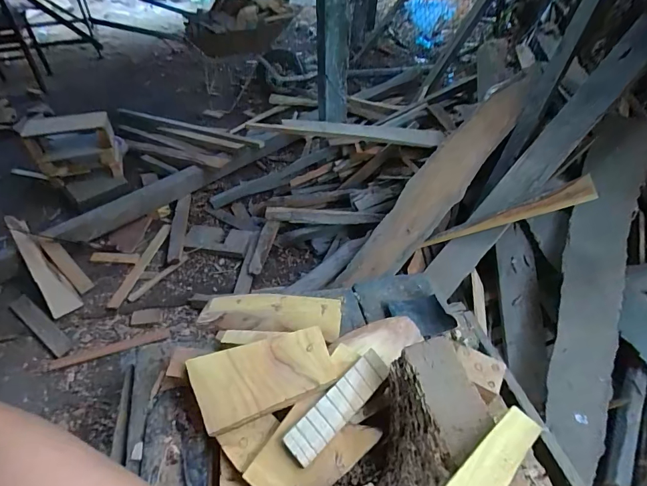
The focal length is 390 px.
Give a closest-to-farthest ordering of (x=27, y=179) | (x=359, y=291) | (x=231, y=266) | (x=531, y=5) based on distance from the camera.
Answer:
1. (x=359, y=291)
2. (x=231, y=266)
3. (x=27, y=179)
4. (x=531, y=5)

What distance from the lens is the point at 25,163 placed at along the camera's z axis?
6.929ft

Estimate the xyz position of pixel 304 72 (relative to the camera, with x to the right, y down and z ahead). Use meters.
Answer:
(-0.129, -1.152, 2.642)

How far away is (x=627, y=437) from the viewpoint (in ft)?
3.548

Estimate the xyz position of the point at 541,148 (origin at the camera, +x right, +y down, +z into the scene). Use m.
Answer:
(0.740, -0.319, 1.326)

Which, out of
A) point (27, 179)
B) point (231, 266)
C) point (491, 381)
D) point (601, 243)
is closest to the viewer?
point (491, 381)

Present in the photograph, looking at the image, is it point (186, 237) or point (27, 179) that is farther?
point (27, 179)

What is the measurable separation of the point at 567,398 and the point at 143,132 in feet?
7.904

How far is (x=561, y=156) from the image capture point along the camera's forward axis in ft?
4.188

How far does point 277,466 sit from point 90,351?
1.150 meters

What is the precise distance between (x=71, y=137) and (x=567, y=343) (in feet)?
6.667

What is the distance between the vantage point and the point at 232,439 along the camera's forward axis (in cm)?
58.5

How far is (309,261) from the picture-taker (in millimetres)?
1654

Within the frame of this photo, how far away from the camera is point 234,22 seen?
2.321m

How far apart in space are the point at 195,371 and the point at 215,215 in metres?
1.289

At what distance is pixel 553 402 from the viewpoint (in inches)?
42.30

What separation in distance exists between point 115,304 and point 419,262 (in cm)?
114.6

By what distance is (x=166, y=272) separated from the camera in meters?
1.617

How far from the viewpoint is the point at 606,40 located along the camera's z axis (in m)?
1.866

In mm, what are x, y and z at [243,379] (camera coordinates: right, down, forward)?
(-123, 209, 599)

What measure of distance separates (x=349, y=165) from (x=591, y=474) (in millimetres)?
1421

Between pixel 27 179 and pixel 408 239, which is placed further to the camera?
pixel 27 179

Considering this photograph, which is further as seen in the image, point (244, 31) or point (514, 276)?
point (244, 31)
